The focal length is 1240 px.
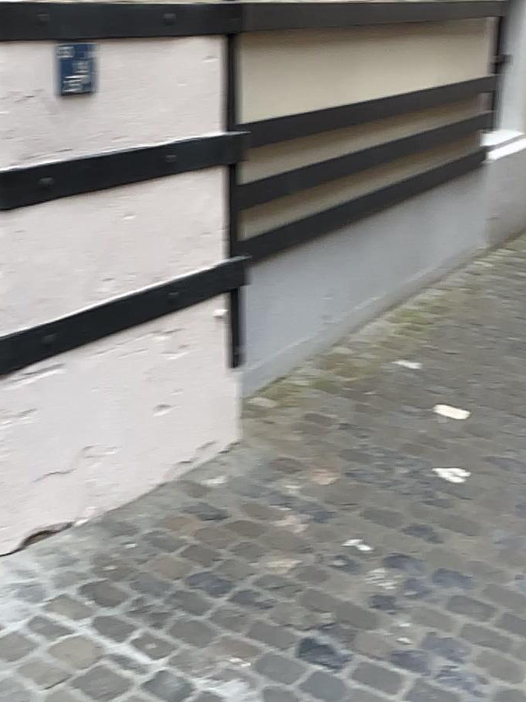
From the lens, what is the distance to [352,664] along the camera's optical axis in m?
2.57

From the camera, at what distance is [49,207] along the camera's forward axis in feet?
8.89

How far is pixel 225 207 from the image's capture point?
3.36 metres

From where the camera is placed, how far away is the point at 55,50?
2615mm

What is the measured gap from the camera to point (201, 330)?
3358mm

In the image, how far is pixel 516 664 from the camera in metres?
2.67

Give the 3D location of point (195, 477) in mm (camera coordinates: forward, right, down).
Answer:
(3340, -181, 332)

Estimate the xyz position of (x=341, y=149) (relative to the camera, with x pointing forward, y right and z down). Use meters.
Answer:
(4.55, 0.29, -0.74)

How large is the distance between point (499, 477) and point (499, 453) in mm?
192

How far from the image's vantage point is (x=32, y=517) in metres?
2.83

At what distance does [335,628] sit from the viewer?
269cm

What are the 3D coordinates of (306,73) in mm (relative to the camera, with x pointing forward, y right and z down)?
(4163, 150, -940)

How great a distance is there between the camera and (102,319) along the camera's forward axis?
295cm
